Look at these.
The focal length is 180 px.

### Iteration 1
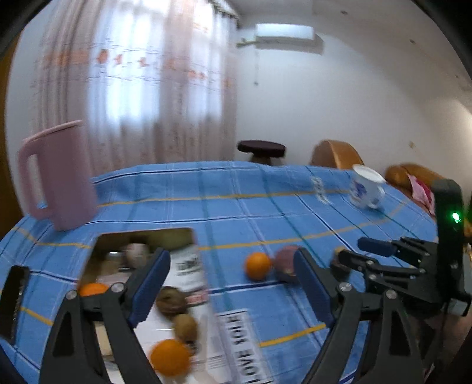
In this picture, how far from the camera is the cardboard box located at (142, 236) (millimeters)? 229 mm
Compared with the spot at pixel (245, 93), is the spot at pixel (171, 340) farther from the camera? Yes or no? no
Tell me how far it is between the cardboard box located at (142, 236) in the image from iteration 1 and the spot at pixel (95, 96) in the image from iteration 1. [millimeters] 988 mm

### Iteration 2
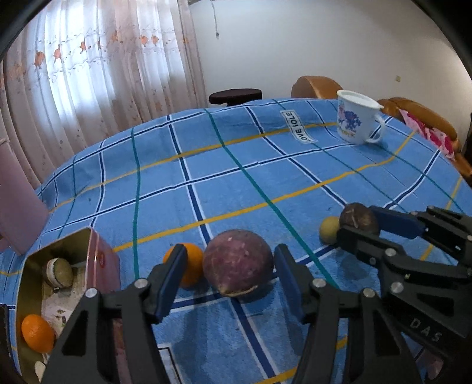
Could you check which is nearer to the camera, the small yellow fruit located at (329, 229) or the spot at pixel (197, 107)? the small yellow fruit located at (329, 229)

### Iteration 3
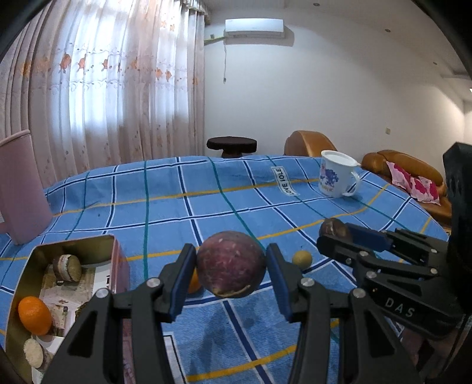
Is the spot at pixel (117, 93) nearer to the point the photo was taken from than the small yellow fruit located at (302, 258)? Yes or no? no
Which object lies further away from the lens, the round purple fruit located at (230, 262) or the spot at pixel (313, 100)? the spot at pixel (313, 100)

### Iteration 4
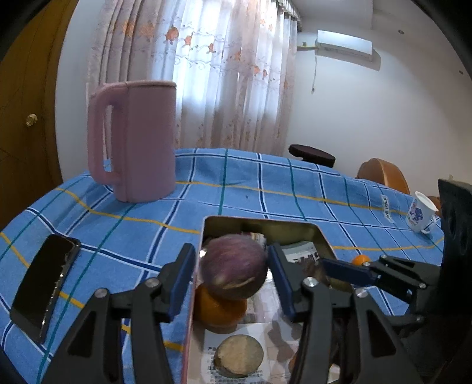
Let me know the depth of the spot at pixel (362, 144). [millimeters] 1895 mm
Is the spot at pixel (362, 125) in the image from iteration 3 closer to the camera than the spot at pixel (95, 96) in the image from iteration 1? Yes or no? no
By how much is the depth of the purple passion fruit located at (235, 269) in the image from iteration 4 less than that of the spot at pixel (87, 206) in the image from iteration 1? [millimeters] 193 mm
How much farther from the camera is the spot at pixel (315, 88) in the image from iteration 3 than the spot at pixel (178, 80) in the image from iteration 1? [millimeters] 705 mm
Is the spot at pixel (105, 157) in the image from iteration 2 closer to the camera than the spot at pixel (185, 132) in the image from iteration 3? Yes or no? yes
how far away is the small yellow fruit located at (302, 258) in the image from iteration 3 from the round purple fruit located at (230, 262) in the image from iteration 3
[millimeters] 130 mm
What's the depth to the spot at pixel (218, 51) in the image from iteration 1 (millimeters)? 1587 mm
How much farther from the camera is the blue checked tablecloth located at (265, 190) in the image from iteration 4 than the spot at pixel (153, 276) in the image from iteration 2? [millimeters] 301 mm
